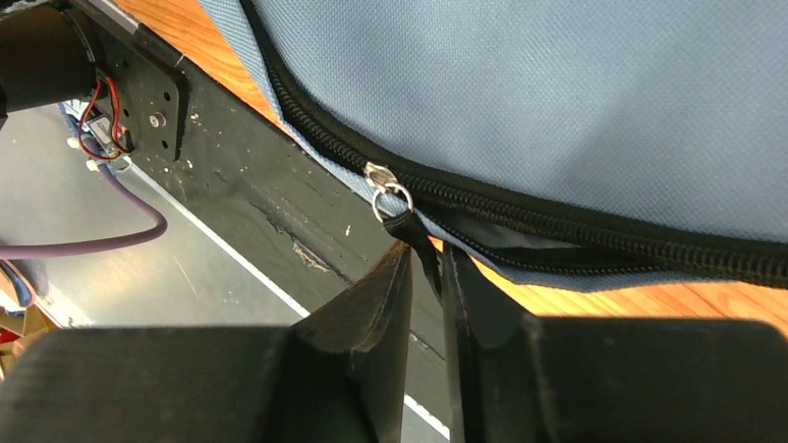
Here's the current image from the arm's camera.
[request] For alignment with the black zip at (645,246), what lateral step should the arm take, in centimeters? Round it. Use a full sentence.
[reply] The side-to-side move that centers the gripper on the black zip at (645,246) is 6 centimeters right.
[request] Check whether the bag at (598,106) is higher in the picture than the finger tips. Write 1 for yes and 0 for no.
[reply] 1.
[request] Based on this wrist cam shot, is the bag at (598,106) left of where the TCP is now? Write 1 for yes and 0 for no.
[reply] 0
